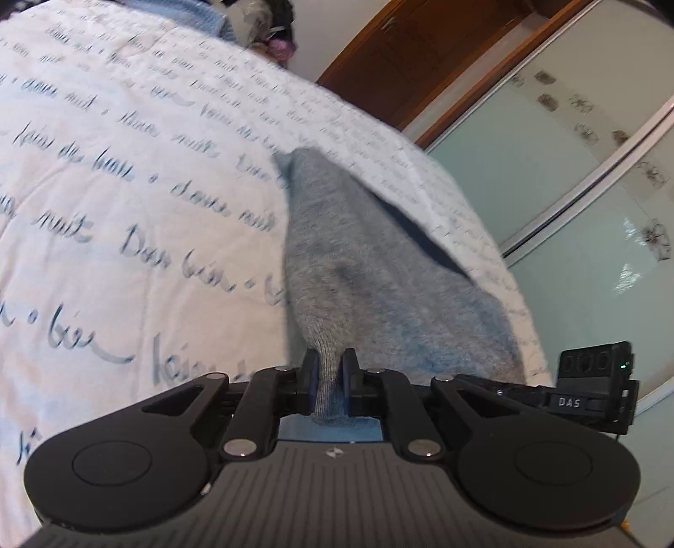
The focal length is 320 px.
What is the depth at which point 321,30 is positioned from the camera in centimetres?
178.1

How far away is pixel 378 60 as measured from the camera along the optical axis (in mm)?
2011

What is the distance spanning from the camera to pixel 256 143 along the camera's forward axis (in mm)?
314

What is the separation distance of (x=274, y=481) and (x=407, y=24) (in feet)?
8.900

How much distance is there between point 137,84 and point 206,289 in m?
0.262

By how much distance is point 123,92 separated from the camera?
219 millimetres

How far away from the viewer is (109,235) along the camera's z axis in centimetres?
15.7

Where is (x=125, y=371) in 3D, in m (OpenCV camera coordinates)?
(-0.102, 0.043, 0.125)

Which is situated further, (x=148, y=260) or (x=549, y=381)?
(x=549, y=381)

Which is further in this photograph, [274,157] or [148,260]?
[274,157]

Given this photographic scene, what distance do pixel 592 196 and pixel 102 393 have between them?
4.200ft

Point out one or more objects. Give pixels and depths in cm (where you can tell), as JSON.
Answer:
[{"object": "wooden door", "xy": [404, 63], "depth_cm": 206.0}, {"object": "small grey knit garment", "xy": [371, 269]}]

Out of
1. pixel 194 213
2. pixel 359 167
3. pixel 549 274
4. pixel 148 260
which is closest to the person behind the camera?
pixel 148 260

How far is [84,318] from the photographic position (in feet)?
0.409

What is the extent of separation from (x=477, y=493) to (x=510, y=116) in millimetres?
1598

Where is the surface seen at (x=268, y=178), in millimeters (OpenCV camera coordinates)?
(-64, -102, 291)

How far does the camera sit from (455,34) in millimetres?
1841

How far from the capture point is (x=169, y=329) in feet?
0.510
